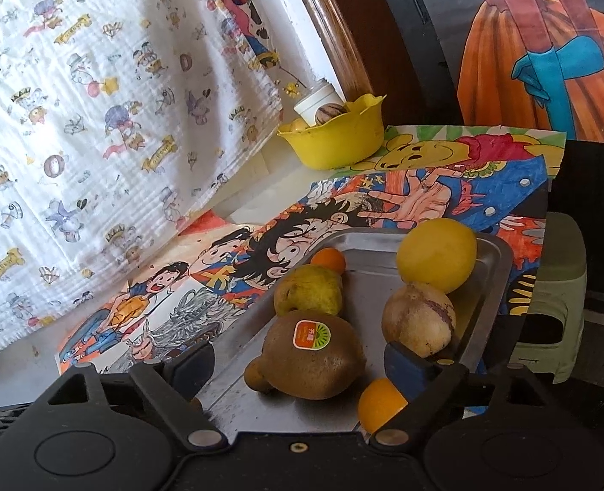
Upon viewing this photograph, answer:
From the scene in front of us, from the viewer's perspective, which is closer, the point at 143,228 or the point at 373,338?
the point at 373,338

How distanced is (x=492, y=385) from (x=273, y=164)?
621mm

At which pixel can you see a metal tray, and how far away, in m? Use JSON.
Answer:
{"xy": [492, 282], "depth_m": 0.193}

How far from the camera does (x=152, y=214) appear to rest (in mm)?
469

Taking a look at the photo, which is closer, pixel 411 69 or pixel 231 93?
pixel 231 93

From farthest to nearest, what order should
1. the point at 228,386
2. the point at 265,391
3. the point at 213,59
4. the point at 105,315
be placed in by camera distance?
1. the point at 213,59
2. the point at 105,315
3. the point at 228,386
4. the point at 265,391

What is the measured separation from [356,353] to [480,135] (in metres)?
0.47

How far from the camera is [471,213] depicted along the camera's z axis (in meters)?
0.28

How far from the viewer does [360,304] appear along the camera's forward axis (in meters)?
0.26

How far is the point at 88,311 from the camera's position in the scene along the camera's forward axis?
1.457 feet

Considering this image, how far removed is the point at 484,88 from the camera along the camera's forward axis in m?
0.61

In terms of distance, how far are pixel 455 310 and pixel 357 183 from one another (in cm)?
27.6

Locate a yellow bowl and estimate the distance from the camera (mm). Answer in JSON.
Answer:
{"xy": [338, 141], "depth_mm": 510}

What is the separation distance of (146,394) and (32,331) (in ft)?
1.65

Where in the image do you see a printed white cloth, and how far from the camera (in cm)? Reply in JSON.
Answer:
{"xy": [82, 124], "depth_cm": 37.0}

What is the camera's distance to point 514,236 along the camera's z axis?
0.756 ft

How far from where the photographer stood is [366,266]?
296 mm

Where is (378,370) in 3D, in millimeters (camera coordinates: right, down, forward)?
(50, 80, 192)

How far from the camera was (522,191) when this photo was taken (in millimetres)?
254

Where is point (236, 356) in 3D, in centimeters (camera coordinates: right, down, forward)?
(-5.6, 9.4, 25.8)
